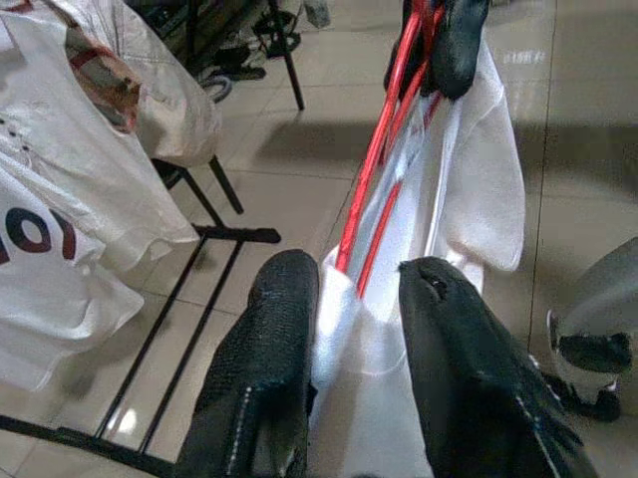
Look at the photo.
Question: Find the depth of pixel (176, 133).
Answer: around 930 mm

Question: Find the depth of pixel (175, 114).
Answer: around 917 mm

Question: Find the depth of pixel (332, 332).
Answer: around 90 mm

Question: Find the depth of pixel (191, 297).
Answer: around 1230 mm

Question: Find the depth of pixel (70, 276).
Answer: around 719 mm

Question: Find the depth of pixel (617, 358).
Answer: around 549 mm

